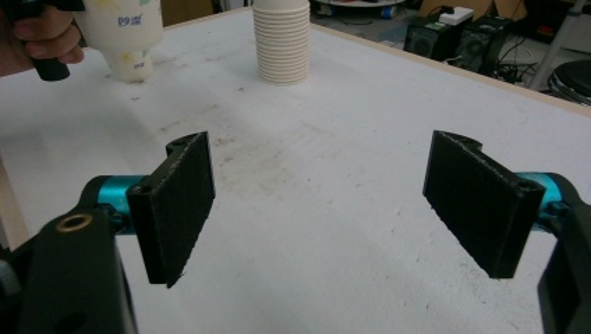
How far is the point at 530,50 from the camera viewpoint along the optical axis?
207.4 cm

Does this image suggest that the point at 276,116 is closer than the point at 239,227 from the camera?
No

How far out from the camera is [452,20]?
1.439 metres

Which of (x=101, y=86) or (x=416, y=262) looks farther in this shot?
(x=101, y=86)

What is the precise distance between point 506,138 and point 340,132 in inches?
6.86

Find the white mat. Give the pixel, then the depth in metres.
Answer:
(314, 174), 0.280 metres

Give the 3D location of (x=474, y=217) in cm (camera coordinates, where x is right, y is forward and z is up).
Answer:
(5.3, 8.8, -1.5)

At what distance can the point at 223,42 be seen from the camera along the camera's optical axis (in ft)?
1.762

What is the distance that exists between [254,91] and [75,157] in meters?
0.214

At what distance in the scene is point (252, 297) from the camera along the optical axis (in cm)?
19.5

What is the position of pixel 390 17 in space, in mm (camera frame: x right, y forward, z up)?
(886, 2766, 1384)

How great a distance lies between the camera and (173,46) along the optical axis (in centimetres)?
52.3

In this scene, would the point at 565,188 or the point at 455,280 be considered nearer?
the point at 565,188

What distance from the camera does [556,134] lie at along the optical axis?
32.1 centimetres

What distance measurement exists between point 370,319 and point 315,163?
0.146m

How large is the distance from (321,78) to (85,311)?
0.412 meters

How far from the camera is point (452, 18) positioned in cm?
143.9

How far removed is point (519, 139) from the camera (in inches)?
12.40
